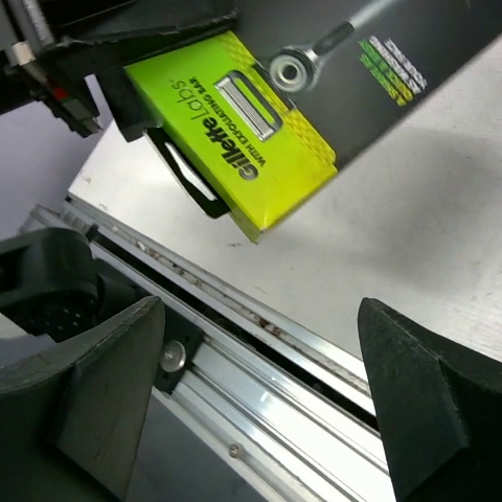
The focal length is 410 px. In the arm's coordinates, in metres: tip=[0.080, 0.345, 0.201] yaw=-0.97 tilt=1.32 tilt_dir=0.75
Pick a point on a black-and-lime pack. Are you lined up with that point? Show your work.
Black-and-lime pack: at (271, 104)
Spot straight below the gripper: (386, 367)
Error right in the image ~ 0.007 m (as if seen from straight overhead; perspective puts the point's pixel left of the landing spot)
Error up in the image ~ 0.091 m
Image right, in the arm's axes = (cos(yaw), sin(yaw)) = (cos(-0.97), sin(-0.97)) = (0.565, -0.825)
Image up, in the arm's axes = (-sin(yaw), cos(yaw)) = (0.825, 0.565)
Move = error right * image right + error up * image up = 0.007 * (0.565, -0.825) + 0.091 * (0.825, 0.565) = (0.079, 0.046) m
Target = tip + move = (0.080, 0.345) + (0.079, 0.046) = (0.159, 0.391) m
Distance to move = sqrt(0.079**2 + 0.046**2) = 0.091 m
Lined up (within 0.02 m)? 0.091 >= 0.02, so no
